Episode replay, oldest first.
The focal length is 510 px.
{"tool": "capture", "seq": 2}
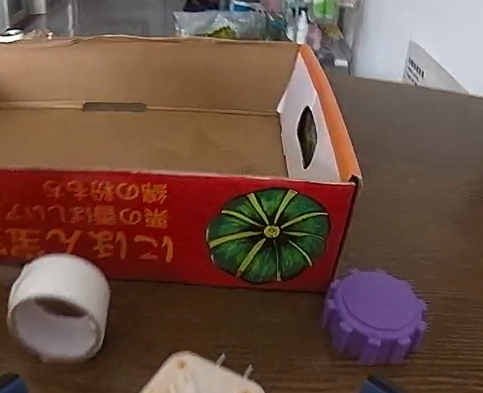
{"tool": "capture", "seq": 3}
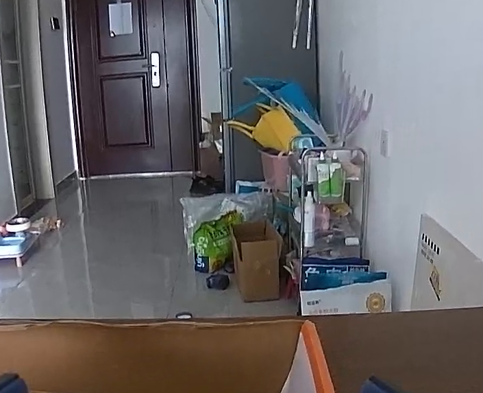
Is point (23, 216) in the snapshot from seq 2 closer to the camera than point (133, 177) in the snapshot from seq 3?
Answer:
Yes.
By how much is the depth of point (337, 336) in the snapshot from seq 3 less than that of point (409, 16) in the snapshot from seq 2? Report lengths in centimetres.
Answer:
99.7
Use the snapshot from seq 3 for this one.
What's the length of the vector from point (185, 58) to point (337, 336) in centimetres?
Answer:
430.1
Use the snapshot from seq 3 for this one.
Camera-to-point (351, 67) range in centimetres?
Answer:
213.3
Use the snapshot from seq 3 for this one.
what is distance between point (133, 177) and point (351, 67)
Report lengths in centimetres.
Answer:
287.8
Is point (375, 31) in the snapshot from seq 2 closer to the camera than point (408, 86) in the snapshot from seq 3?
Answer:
No.
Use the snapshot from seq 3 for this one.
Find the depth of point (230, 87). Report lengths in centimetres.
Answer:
286.4
